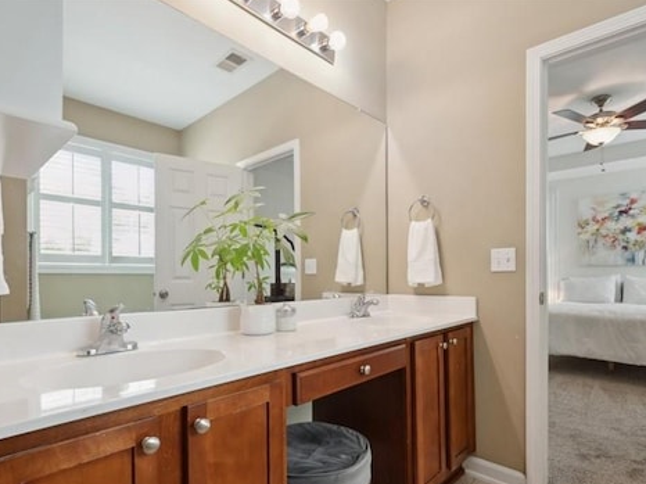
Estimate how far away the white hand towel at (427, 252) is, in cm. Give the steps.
Endpoints: (417, 220), (426, 287)
Physical size ≈ 35.8 cm
Size in pixels = √((426 − 417)² + (287 − 220)²) = 68 px
Focal length ≈ 380 px
Depth = focal length × physical size ÷ size in pixels = 380 × 35.8 ÷ 68 = 200.1 cm
